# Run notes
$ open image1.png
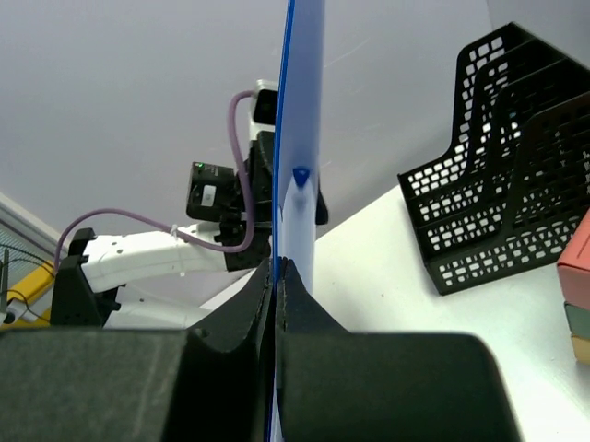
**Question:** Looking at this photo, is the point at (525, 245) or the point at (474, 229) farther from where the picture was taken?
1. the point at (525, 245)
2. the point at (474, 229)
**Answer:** 2

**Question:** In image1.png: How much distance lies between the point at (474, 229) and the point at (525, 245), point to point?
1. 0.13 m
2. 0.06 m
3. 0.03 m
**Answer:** 1

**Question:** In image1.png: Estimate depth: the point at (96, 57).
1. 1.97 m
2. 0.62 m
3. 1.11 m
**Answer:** 2

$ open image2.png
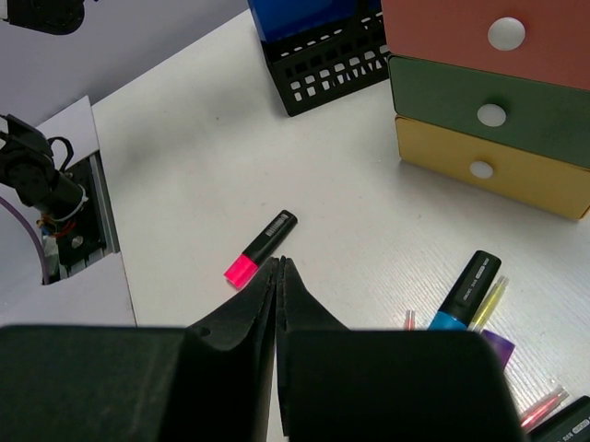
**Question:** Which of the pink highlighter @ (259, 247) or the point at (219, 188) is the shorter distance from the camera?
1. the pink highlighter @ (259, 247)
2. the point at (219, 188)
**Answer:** 1

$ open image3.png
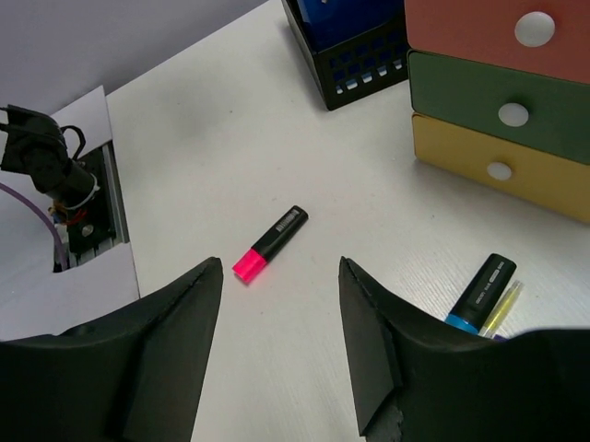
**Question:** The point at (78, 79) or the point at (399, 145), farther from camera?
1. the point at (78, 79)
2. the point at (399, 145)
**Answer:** 1

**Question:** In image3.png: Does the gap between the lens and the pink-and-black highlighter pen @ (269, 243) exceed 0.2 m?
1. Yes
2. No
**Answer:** 1

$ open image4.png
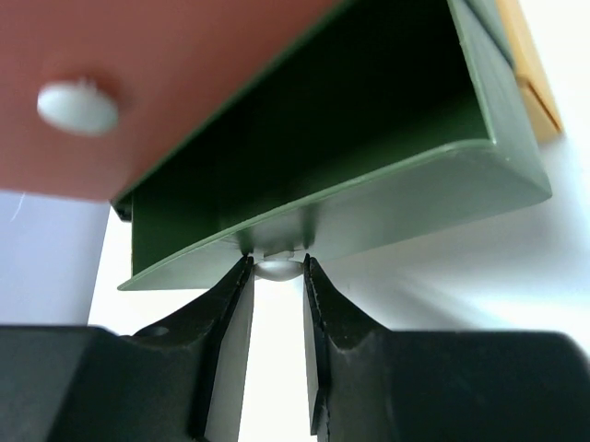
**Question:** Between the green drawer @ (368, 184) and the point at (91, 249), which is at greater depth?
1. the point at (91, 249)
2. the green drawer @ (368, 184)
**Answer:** 1

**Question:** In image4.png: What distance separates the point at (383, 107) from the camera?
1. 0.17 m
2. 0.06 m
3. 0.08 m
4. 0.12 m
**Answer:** 1

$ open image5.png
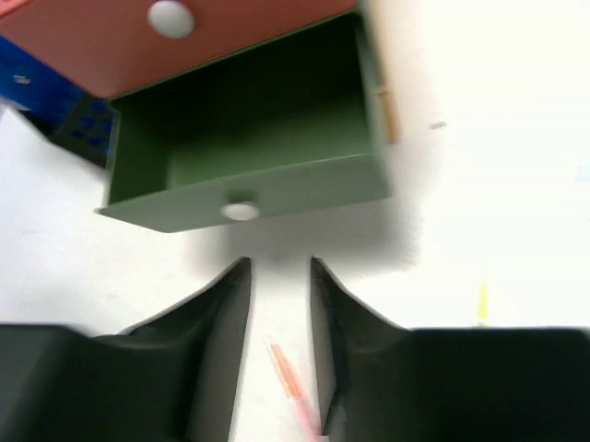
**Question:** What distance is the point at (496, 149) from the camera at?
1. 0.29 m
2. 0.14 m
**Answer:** 1

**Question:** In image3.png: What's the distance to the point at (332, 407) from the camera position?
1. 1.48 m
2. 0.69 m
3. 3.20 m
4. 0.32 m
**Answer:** 4

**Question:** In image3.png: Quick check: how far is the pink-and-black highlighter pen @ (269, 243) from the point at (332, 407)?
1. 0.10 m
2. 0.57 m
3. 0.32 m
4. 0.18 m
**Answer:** 4

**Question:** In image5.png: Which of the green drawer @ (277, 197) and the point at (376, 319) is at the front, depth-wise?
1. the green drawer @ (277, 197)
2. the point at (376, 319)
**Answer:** 2

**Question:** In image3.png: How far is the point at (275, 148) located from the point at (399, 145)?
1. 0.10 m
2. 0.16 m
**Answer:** 2

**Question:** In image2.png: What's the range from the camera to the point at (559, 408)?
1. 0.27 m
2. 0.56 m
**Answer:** 1

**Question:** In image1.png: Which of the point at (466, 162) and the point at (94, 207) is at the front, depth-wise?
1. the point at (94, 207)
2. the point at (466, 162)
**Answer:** 2

